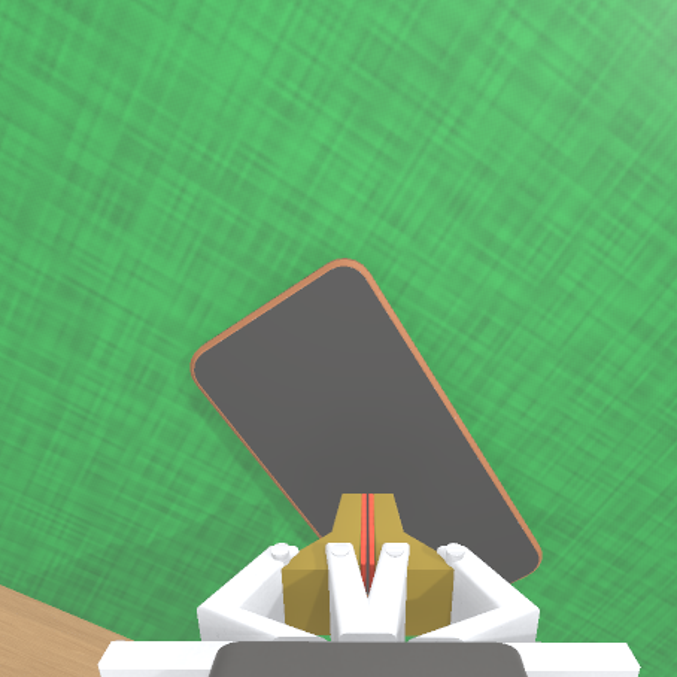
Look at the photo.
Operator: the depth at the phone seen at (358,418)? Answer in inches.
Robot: 6.5 in.
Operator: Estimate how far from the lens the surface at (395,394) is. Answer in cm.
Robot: 16.2 cm.
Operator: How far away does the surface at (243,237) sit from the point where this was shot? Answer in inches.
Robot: 6.2 in.
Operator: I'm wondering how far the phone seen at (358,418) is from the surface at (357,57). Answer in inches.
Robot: 4.6 in.
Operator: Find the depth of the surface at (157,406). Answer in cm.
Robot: 17.5 cm.
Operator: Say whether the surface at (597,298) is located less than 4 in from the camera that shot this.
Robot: No.
